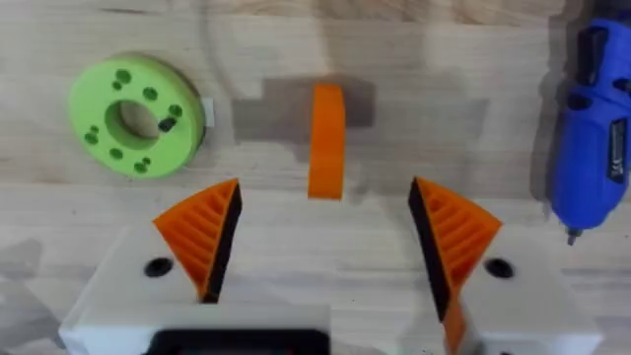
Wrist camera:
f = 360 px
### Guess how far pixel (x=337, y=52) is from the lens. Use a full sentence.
The range from the camera to pixel (x=337, y=52) is 9.8 in.

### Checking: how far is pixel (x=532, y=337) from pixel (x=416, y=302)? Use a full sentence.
distance from pixel (x=532, y=337) to pixel (x=416, y=302) is roughly 12.2 in

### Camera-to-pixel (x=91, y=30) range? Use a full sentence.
Looking through the camera, pixel (x=91, y=30) is about 9.6 in away.

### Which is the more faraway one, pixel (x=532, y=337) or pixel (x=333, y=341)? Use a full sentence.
Depth comparison of pixel (x=532, y=337) and pixel (x=333, y=341): the farther is pixel (x=333, y=341).

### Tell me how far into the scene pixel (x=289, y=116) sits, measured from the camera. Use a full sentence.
Pixel (x=289, y=116) appears at a camera distance of 10.7 in.

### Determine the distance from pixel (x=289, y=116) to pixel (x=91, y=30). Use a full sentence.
Measured point to point, pixel (x=289, y=116) and pixel (x=91, y=30) are 5.7 in apart.

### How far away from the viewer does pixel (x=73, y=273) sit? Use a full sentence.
The distance from the camera to pixel (x=73, y=273) is 14.0 in.

